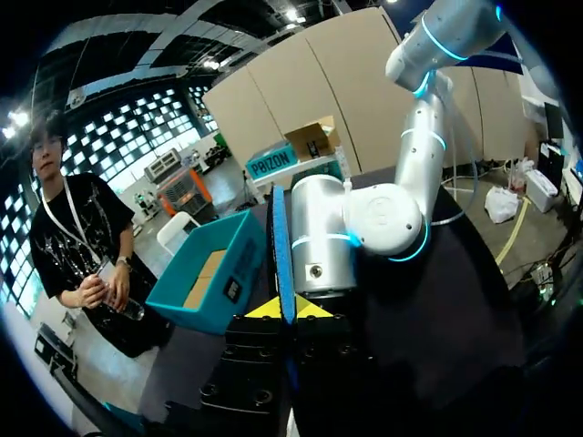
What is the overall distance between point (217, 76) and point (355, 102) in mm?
8453

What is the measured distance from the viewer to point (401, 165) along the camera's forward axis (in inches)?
11.67

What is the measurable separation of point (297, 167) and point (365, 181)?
75.4 centimetres

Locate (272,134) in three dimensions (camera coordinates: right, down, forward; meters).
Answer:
(-0.197, -1.040, 2.082)

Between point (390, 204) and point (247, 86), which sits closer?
point (390, 204)

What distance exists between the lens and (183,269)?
2.051 feet

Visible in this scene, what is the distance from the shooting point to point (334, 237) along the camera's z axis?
0.263 metres

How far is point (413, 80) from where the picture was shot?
27.2 cm

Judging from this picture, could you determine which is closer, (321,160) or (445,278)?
(445,278)

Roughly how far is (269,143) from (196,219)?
66.38 inches

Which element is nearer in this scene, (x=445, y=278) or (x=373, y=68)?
(x=445, y=278)

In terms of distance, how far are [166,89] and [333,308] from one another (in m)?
9.752

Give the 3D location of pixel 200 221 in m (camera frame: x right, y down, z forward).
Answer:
(-1.453, -0.025, 2.923)

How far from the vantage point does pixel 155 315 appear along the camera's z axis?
0.532 meters

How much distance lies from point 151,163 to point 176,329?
9.027 ft

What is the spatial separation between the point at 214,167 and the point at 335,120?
21.549 feet

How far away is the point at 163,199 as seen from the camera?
97.31 inches

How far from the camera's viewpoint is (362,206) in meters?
0.250

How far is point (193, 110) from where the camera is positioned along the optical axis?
6.715 m

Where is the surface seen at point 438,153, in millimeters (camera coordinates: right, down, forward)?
(271, -127, 256)

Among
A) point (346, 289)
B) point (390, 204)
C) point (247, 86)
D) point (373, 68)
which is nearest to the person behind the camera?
point (390, 204)

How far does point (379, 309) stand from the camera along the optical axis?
1.083 feet

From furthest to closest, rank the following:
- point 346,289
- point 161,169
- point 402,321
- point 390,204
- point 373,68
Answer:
point 161,169 → point 373,68 → point 402,321 → point 346,289 → point 390,204
